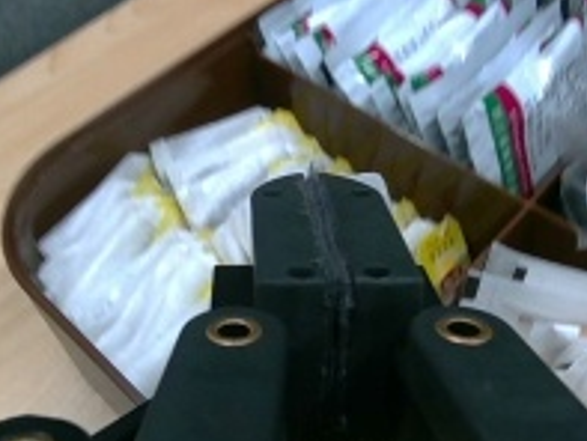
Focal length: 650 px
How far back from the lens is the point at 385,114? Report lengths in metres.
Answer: 0.229 metres, roughly.
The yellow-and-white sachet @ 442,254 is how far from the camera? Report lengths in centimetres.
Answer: Roughly 21.8 centimetres from the viewpoint.
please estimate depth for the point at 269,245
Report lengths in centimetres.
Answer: Around 9.7 centimetres.
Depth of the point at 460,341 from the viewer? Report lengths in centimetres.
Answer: The point at 460,341 sits about 7.7 centimetres away.
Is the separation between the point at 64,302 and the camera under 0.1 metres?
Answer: no
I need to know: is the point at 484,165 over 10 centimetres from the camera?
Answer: yes
